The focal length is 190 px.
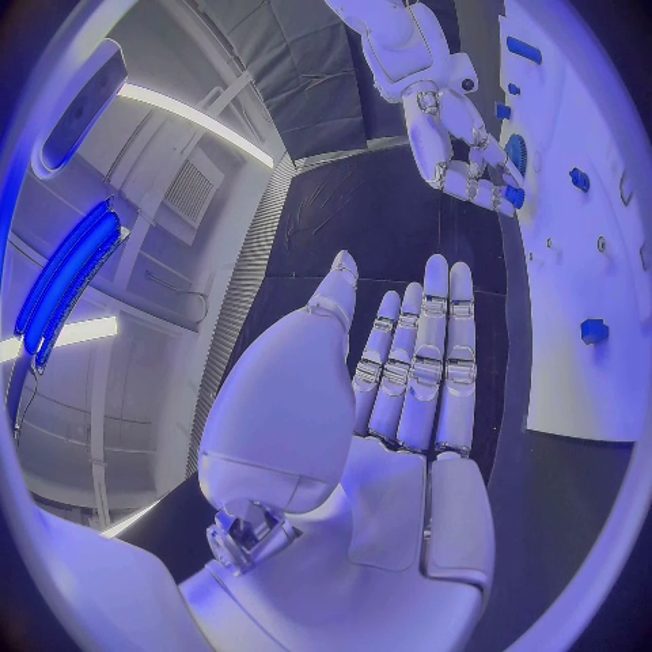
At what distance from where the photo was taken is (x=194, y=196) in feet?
5.326

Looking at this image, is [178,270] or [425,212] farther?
[178,270]

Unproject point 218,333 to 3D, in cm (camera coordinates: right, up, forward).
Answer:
(-90.3, -3.5, 135.0)

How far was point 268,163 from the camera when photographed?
1.752m

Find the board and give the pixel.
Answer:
(598, 219)

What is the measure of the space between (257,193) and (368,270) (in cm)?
163.2

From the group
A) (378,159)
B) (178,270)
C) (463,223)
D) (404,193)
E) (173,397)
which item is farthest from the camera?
(178,270)

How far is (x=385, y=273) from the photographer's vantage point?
0.792 metres

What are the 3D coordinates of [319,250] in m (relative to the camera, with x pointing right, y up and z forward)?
(-0.052, 0.352, 1.014)

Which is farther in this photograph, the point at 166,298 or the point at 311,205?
the point at 166,298

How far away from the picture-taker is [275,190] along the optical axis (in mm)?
1537

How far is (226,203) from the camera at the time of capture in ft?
6.096

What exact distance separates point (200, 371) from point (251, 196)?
1.552 m

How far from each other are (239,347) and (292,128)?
1299 mm

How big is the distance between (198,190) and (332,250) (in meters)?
1.947

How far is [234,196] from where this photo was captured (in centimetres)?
187.9

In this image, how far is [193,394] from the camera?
125.6 cm

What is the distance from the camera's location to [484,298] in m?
0.569
